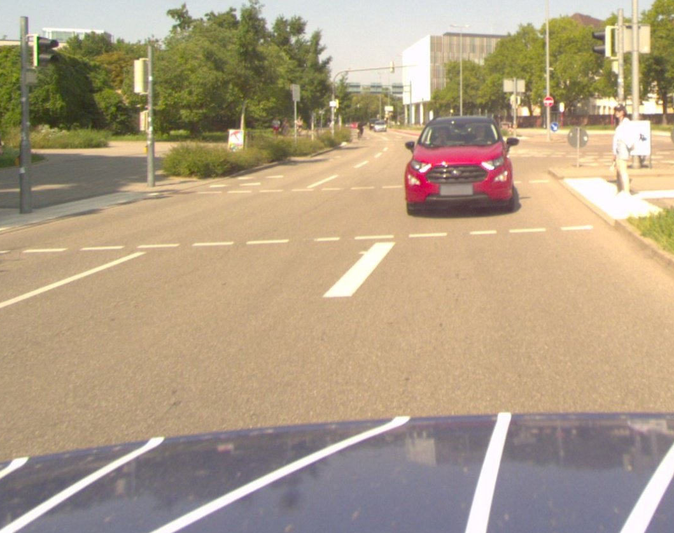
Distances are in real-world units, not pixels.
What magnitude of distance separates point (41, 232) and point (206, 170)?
7.23m

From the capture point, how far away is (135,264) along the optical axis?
27.6ft

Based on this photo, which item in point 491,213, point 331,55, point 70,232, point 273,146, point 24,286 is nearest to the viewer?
point 24,286

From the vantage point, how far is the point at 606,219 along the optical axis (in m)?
8.42

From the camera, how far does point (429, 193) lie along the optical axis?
8686mm

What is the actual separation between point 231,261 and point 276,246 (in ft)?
2.81

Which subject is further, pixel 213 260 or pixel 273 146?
pixel 273 146

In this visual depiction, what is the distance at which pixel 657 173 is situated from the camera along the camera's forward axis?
13.0 metres

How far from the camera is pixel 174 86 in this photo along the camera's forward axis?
38.7 m

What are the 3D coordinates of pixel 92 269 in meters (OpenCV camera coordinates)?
(-2.75, -0.07, 8.31)

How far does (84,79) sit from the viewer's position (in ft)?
150

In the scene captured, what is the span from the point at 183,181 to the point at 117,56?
253ft

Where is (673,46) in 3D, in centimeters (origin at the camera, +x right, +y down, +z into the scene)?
(3476, -2206, 5143)

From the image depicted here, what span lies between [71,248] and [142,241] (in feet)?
2.78

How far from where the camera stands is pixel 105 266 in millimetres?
8422

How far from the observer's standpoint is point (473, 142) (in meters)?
10.5

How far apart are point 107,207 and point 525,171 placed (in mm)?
10344

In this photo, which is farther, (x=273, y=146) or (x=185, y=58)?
(x=185, y=58)

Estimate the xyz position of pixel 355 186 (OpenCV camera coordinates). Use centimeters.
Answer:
(54, -200, 1540)

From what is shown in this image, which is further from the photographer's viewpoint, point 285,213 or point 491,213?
point 285,213

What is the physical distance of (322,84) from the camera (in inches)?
1262

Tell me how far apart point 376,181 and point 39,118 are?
3139cm

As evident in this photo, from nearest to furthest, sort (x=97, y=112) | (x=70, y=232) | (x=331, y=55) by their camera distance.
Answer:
(x=70, y=232) → (x=331, y=55) → (x=97, y=112)
